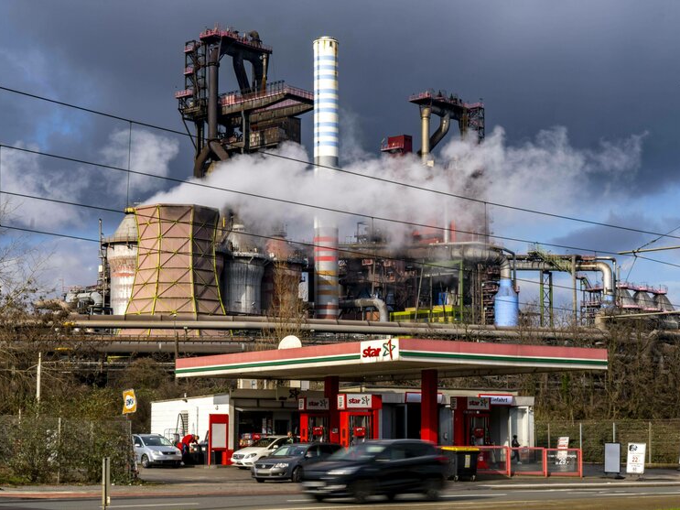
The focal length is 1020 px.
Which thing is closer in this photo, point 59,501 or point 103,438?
point 59,501

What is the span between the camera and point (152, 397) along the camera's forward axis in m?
71.9

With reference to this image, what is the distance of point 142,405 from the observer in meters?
69.1

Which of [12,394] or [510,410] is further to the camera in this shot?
[510,410]

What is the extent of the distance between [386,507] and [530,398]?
101 ft

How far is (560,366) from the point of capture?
41749mm

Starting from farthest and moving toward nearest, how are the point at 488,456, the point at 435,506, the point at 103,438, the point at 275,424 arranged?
the point at 275,424, the point at 488,456, the point at 103,438, the point at 435,506

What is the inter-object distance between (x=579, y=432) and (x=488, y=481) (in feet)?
48.4

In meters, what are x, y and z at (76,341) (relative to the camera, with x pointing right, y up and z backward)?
(-17.27, -5.70, -67.06)

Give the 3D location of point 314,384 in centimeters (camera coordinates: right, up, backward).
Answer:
(-135, -680, -5382)

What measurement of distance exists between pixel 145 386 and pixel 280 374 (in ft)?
120

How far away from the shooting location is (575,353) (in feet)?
137

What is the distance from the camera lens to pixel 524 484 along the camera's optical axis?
35049 millimetres

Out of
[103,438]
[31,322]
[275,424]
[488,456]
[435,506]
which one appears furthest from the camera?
[31,322]

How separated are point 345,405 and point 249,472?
4.89 meters

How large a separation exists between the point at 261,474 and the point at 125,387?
45165 mm

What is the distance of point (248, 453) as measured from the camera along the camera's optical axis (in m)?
42.4

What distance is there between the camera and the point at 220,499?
25.7 metres

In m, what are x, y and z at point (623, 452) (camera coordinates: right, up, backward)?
(14.66, -10.22, -52.68)

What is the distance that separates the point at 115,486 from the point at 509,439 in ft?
83.9

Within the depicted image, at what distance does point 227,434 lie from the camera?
1821 inches

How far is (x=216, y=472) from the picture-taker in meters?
40.9
